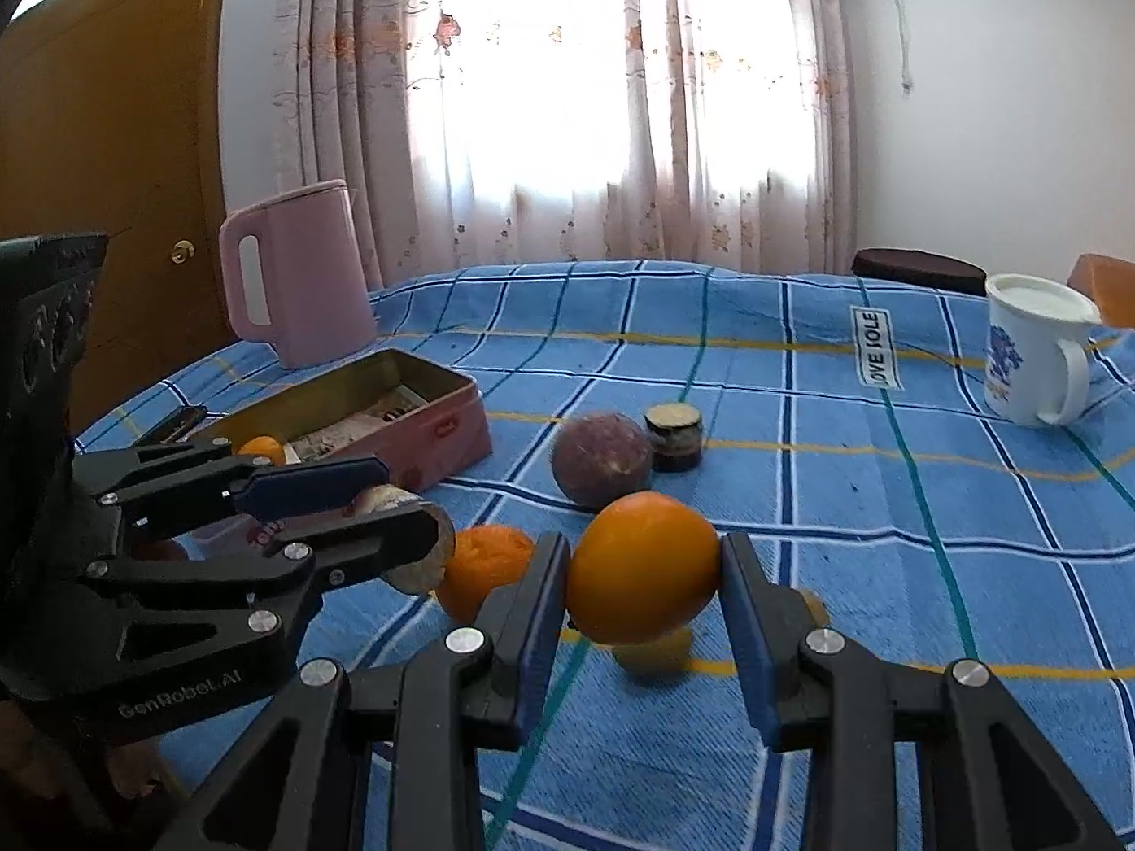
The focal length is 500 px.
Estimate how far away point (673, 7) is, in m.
1.244
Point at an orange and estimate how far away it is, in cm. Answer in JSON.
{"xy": [643, 569], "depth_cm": 10.5}
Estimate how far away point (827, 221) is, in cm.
213.6
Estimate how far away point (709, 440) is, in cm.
30.7
